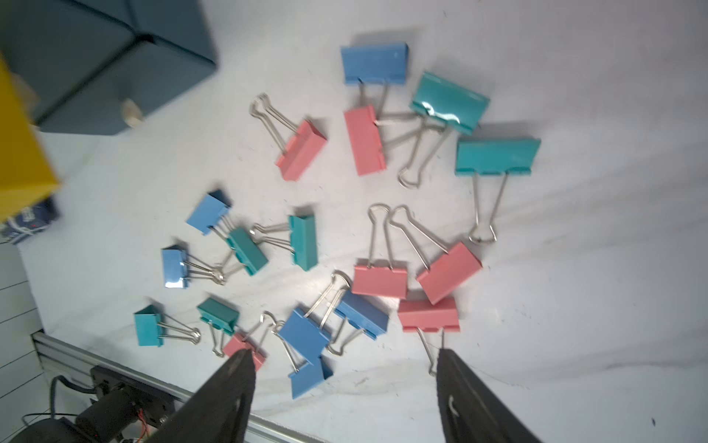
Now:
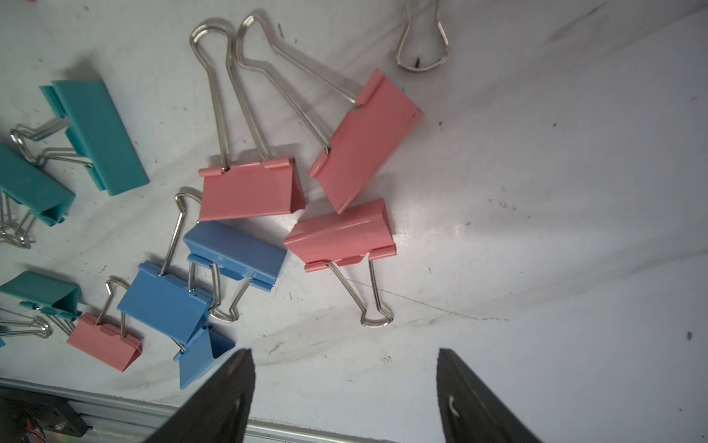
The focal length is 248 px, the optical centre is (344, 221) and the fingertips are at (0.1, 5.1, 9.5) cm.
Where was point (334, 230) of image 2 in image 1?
[426, 311]
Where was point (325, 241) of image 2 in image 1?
[419, 316]
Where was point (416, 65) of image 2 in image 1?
[478, 240]
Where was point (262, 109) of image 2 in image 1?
[394, 243]
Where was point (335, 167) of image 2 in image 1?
[432, 279]
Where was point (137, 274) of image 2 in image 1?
[290, 313]
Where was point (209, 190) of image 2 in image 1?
[358, 277]
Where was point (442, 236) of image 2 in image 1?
[487, 325]
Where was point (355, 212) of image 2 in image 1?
[439, 303]
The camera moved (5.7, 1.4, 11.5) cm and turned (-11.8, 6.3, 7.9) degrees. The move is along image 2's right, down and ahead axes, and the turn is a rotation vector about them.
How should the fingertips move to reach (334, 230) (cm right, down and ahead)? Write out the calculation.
Match in image 1: (426, 311)
Lens distortion: small
With the camera's turn undone = (426, 311) rotated by (11.8, -6.3, -7.9) degrees = (401, 246)
Shift in x = 401 - 334 = 67 px
Pixels from centre = 401 - 344 = 57 px
Depth = (focal length × move right - pixels from centre × move ahead) / shift = (248 × 5.7 - 57 × 11.5) / 67 = (1413.6 - 655.5) / 67 = 758.1 / 67 = 11.3 cm
Right of the camera = (x - centre x) × depth / focal length = (334 - 344) × 11.3 / 248 = -0.5 cm
Down from the camera = (y - centre y) × depth / focal length = (230 - 221) × 11.3 / 248 = 0.4 cm
From the fingertips = (right, down, depth) - fingertips = (-0.5, 0.4, 11.3) - (0.1, 5.1, 9.5) = (-0.6, -4.7, 1.8) cm
Between the fingers? no
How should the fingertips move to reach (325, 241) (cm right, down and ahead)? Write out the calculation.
Match in image 1: (419, 316)
Lens distortion: small
With the camera's turn undone = (419, 316) rotated by (11.8, -6.3, -7.9) degrees = (395, 251)
Shift in x = 395 - 325 = 70 px
Pixels from centre = 395 - 344 = 51 px
Depth = (focal length × move right - pixels from centre × move ahead) / shift = (248 × 5.7 - 51 × 11.5) / 70 = (1413.6 - 586.5) / 70 = 827.1 / 70 = 11.8 cm
Right of the camera = (x - centre x) × depth / focal length = (325 - 344) × 11.8 / 248 = -0.9 cm
Down from the camera = (y - centre y) × depth / focal length = (241 - 221) × 11.8 / 248 = 1.0 cm
From the fingertips = (right, down, depth) - fingertips = (-0.9, 1.0, 11.8) - (0.1, 5.1, 9.5) = (-1.0, -4.1, 2.3) cm
Between the fingers? no
